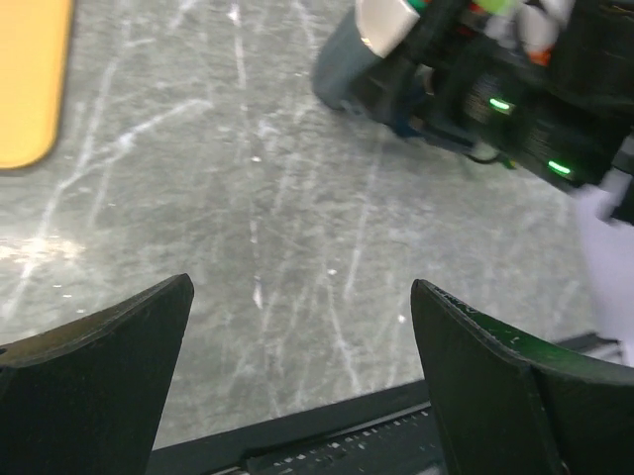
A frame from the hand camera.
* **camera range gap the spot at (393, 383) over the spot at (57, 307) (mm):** 138
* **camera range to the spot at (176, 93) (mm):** 369
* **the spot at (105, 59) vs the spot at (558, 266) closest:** spot at (105, 59)
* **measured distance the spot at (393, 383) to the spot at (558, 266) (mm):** 383
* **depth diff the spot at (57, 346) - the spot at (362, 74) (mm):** -253
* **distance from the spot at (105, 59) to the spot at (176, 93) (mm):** 64
